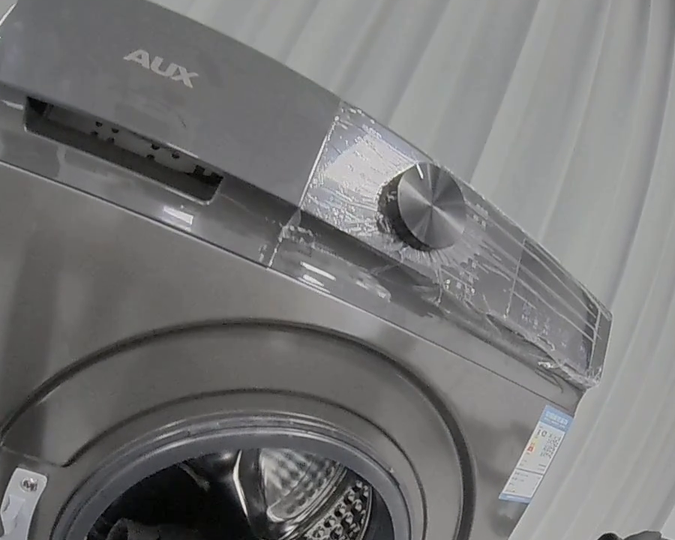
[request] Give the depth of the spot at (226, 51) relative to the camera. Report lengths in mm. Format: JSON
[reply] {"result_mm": 226}
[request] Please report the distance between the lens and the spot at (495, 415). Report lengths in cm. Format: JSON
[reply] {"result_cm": 32.4}
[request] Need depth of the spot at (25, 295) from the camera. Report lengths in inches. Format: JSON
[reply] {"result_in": 7.4}
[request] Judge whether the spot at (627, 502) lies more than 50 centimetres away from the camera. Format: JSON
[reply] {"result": true}
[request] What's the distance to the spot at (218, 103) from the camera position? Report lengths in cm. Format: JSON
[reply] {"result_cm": 22.0}
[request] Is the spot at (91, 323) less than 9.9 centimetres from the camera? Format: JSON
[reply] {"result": false}
